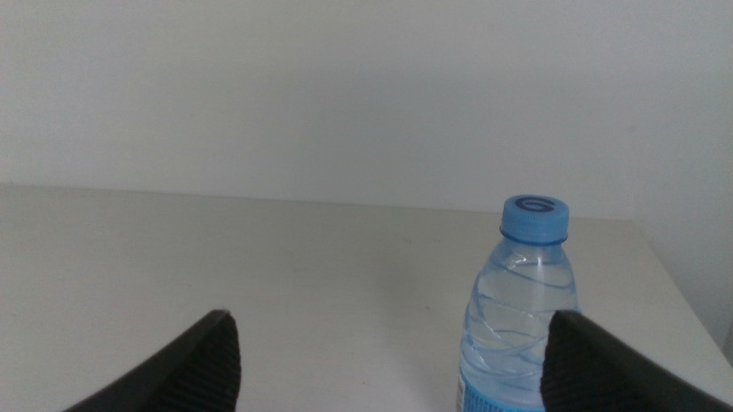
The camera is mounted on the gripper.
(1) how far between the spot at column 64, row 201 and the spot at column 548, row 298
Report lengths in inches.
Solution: It comes to 26.2 inches.
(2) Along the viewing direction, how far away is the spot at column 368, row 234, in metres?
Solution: That's 0.596 metres.
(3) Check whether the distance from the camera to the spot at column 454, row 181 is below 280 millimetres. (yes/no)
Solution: No
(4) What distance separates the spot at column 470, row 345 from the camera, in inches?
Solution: Roughly 10.7 inches from the viewpoint.
